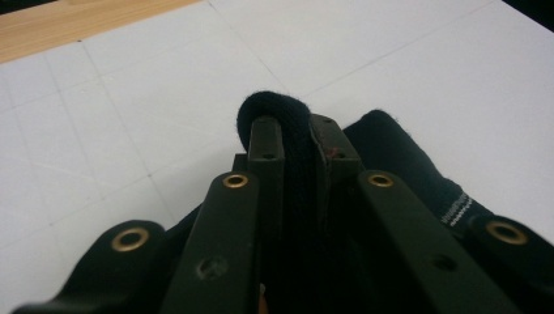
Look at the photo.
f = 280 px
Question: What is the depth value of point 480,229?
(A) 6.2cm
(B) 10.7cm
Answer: A

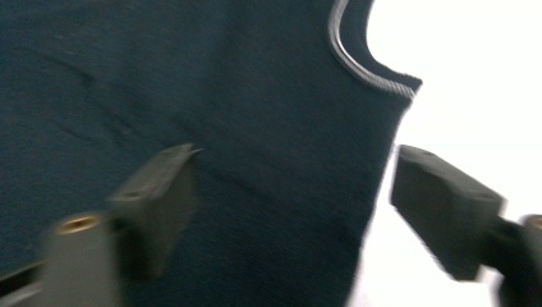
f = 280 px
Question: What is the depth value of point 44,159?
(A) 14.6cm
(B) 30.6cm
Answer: A

